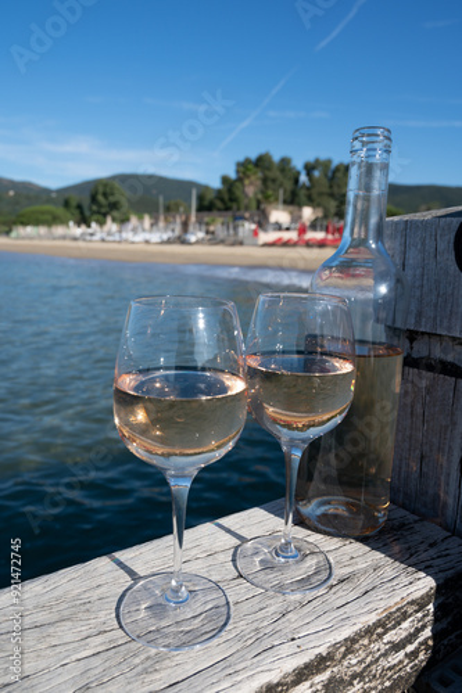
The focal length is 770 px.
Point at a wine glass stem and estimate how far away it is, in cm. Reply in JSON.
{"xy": [178, 537], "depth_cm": 46.9}
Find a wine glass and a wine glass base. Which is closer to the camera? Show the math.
Wine glass: at (178, 442), depth ≈ 43.3 cm
Wine glass base: at (174, 617), depth ≈ 48.6 cm
Comparison: 43.3 < 48.6
Closer to the camera: wine glass
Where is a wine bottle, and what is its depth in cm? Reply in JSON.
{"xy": [379, 358], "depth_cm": 58.0}
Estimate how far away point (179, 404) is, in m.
0.429
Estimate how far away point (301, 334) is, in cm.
50.7
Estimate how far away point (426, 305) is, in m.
0.612
